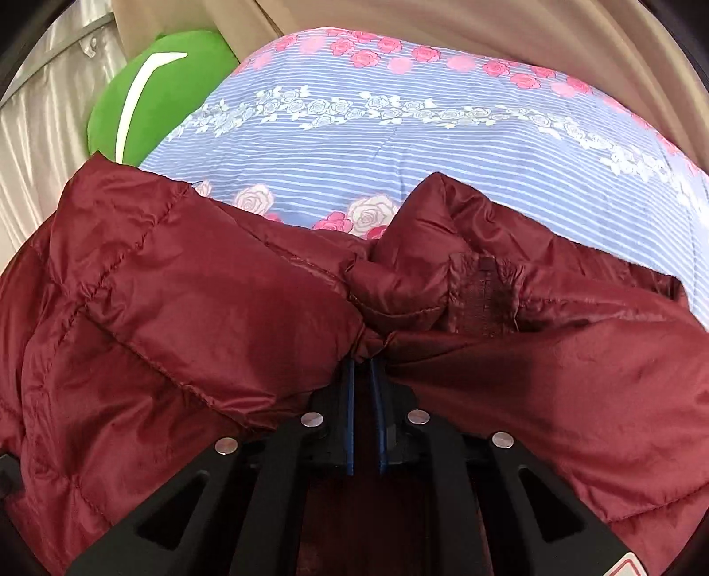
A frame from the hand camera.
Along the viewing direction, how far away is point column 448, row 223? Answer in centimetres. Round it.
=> 13 cm.
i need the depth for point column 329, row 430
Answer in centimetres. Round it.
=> 7 cm.
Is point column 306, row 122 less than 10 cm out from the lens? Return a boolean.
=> False
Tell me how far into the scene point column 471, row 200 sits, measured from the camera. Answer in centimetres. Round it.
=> 13 cm.
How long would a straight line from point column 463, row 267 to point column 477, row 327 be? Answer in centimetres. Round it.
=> 3 cm.
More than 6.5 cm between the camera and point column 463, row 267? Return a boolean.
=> True
